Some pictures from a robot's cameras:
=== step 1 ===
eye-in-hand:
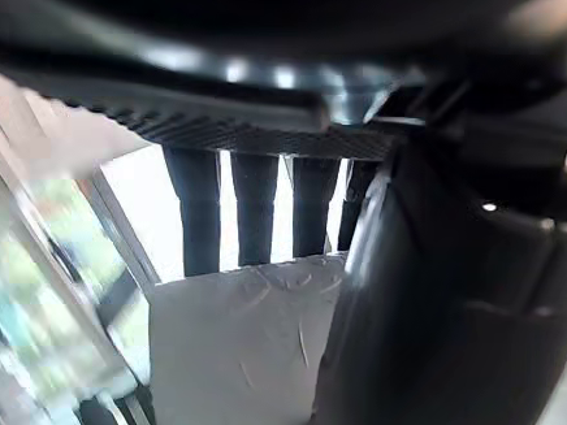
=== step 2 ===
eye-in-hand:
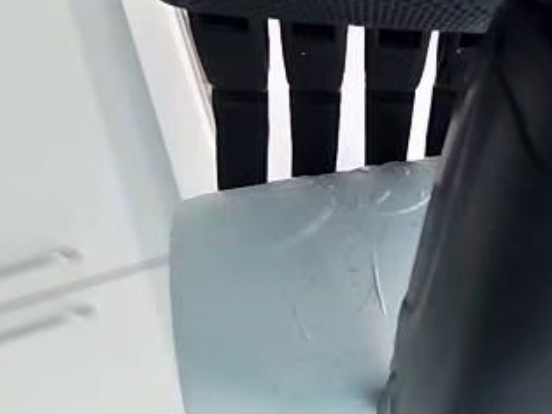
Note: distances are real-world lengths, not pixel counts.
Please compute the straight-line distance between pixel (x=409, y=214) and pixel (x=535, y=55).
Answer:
Around 0.064 m.
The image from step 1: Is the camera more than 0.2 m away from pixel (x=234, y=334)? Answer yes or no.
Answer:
No.
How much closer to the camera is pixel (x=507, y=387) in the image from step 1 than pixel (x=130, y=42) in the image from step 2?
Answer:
0.567 m.
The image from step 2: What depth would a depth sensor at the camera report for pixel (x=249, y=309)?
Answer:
Around 0.104 m.
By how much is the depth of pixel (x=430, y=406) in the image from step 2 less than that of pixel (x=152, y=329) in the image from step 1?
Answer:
0.041 m.
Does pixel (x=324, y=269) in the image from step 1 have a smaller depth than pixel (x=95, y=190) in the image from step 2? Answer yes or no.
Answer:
Yes.
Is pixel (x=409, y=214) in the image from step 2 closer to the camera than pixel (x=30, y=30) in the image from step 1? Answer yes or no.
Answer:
No.
